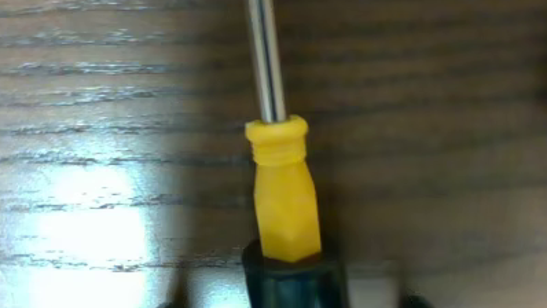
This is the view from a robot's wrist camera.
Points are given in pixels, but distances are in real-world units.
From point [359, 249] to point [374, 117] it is 1 inch.
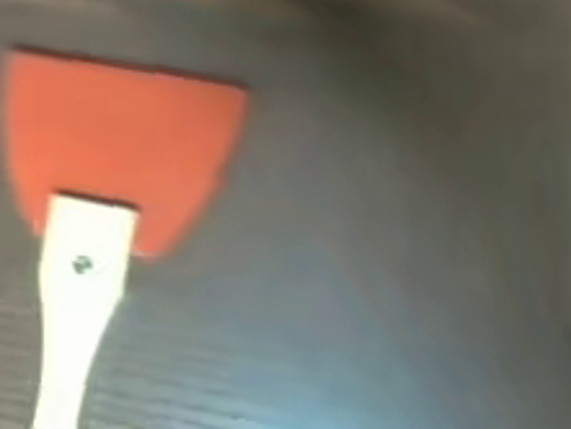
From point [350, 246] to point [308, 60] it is 3 inches.
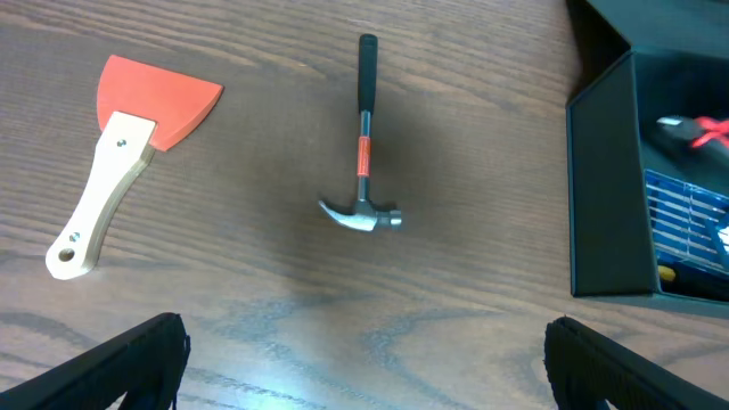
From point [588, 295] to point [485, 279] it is 3 inches.
